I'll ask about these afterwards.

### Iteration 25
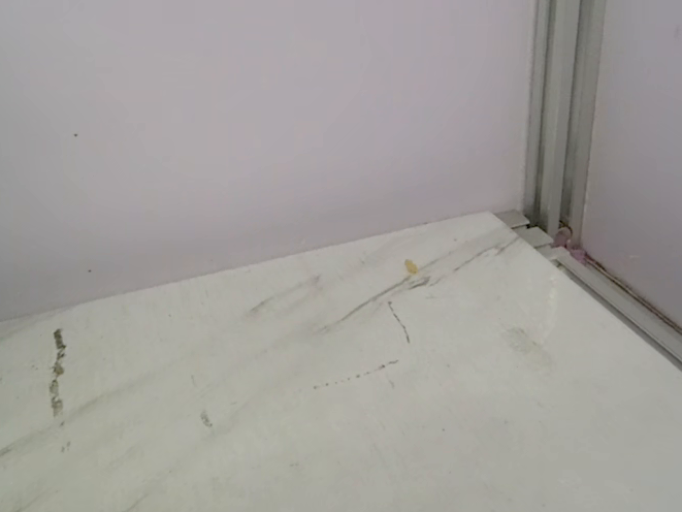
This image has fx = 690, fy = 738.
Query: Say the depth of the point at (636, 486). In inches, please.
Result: 10.3
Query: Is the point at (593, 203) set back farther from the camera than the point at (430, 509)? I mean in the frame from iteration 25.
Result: yes

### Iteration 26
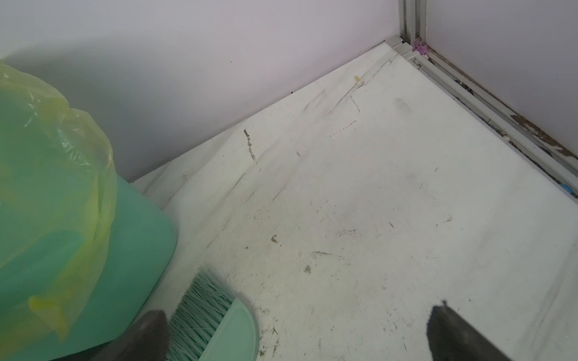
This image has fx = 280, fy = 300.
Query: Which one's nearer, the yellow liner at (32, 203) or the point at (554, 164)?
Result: yellow liner at (32, 203)
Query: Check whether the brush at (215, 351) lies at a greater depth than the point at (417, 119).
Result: no

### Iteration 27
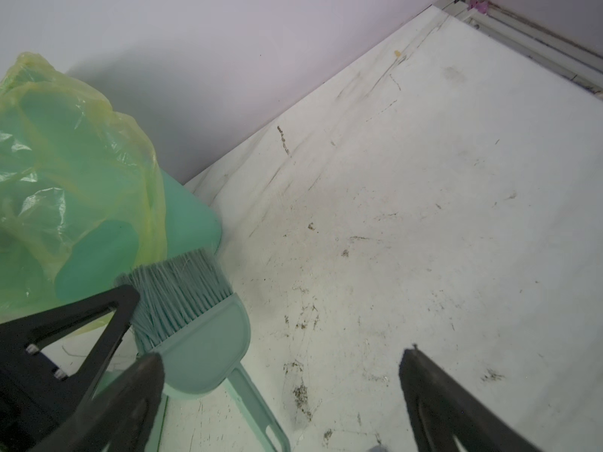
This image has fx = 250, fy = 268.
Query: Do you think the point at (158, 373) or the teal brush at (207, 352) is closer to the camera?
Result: point at (158, 373)

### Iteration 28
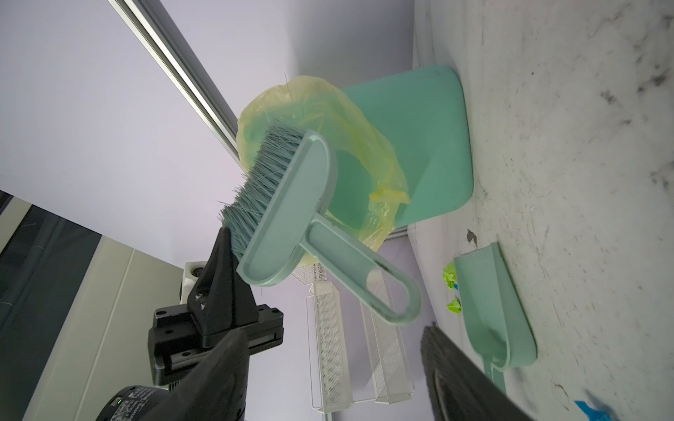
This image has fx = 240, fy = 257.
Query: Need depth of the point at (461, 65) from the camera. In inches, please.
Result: 10.3
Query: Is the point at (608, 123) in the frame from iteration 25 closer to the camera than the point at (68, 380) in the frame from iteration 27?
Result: no
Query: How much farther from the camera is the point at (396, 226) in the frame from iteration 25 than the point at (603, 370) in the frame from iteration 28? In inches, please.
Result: 12.6
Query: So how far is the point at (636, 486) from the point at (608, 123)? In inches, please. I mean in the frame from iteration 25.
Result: 10.1
